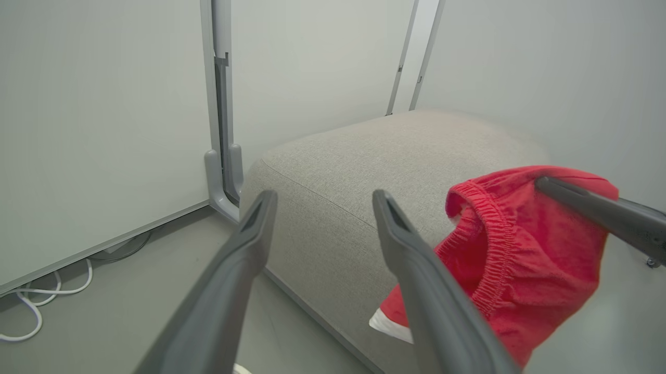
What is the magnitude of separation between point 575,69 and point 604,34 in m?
0.139

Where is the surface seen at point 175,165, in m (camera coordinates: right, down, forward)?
(-0.419, -0.036, 0.662)

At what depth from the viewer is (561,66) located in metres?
0.966

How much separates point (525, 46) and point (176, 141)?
4.400 ft

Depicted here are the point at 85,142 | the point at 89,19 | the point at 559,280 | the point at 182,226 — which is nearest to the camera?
the point at 559,280

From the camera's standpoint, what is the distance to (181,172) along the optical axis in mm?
682

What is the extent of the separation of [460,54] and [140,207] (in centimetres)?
140.7

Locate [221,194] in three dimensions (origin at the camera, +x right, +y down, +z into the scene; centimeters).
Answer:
(-35.6, 4.6, 80.5)

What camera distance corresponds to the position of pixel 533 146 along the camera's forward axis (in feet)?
2.715

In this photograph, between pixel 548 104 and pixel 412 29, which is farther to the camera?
pixel 412 29

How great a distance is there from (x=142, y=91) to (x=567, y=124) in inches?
57.02

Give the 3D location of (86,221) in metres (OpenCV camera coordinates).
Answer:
(-0.551, 0.092, 0.541)

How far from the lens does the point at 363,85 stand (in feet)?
3.989

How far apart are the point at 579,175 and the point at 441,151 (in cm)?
41.4

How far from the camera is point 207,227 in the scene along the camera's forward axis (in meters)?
0.792

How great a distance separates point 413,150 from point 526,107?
88.3 centimetres

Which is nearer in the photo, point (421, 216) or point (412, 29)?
point (421, 216)

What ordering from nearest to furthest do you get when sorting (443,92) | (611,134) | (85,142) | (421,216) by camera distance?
(421,216) → (85,142) → (611,134) → (443,92)

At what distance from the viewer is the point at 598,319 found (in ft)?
2.030

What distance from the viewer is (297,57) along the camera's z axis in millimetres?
837

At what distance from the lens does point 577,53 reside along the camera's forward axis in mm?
921

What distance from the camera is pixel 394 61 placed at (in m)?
1.339

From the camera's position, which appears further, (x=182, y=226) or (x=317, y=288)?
(x=182, y=226)
